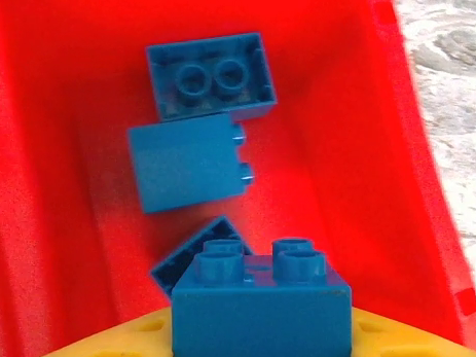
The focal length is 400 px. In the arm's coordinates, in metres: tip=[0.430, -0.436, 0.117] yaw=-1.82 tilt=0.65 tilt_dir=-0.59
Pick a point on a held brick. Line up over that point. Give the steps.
Held brick: pixel (259, 327)
Where the gripper would land: (259, 331)
Offset right in the image ≈ -0.007 m
Offset up in the image ≈ 0.006 m
Image right, in the arm's axes = (cos(yaw), sin(yaw)) = (cos(-1.82), sin(-1.82)) = (-0.247, -0.969)
Image up, in the arm's axes = (-sin(yaw), cos(yaw)) = (0.969, -0.247)
Move = offset right * image right + offset up * image up = -0.007 * (-0.247, -0.969) + 0.006 * (0.969, -0.247) = (0.008, 0.005) m
Target = tip + move = (0.430, -0.436) + (0.008, 0.005) = (0.438, -0.431) m
Length of the move = sqrt(0.008^2 + 0.005^2) = 0.009 m
Already lined up (within 0.02 m)? 0.009 < 0.02, so yes
